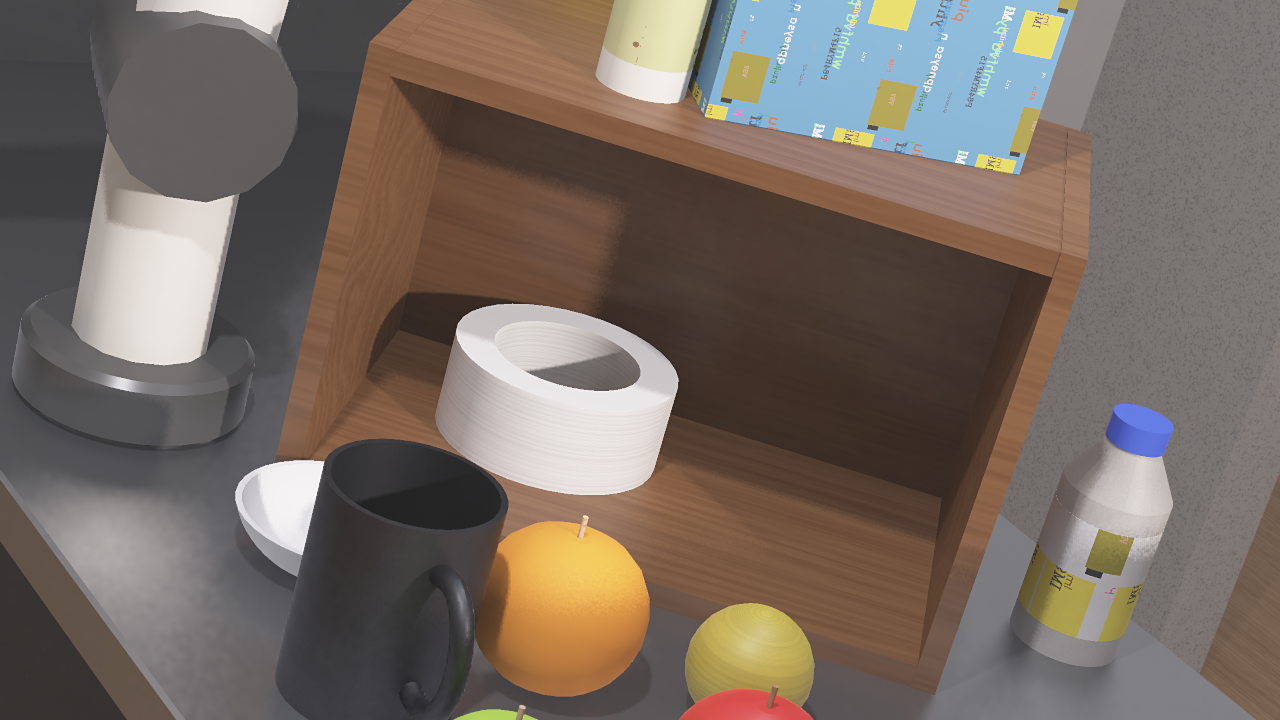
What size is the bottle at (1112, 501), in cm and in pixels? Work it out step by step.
Actual size ~ 13.1 cm
Edges: (1054, 658), (1147, 409)
Size in the image = sqrt((1147 - 1054)**2 + (658 - 409)**2) = 266 px
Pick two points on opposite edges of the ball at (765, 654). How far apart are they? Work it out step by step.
Actual size ~ 5.4 cm
Edges: (687, 652), (812, 656)
Size in the image = sqrt((812 - 687)**2 + (656 - 652)**2) = 125 px
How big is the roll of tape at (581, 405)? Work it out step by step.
Actual size ~ 11.3 cm
Edges: (446, 372), (665, 427)
Size in the image = sqrt((665 - 446)**2 + (427 - 372)**2) = 226 px
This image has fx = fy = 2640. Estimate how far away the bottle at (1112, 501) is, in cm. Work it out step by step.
Distance = focal length * actual size / size in the image = 2640 * 13.1 / 266 = 130.0 cm
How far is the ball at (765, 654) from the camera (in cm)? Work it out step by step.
Distance = focal length * actual size / size in the image = 2640 * 5.4 / 125 = 114.0 cm
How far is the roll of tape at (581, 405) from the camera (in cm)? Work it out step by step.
Distance = focal length * actual size / size in the image = 2640 * 11.3 / 226 = 132.0 cm
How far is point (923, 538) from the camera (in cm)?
135.9
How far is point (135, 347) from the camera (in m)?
1.255
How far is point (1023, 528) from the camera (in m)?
3.517
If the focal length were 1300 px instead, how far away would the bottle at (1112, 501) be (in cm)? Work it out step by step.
Distance = focal length * actual size / size in the image = 1300 * 13.1 / 266 = 64.0 cm
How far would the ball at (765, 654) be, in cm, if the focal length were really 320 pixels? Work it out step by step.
Distance = focal length * actual size / size in the image = 320 * 5.4 / 125 = 13.8 cm
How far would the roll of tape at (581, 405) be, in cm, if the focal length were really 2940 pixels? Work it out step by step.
Distance = focal length * actual size / size in the image = 2940 * 11.3 / 226 = 147.0 cm
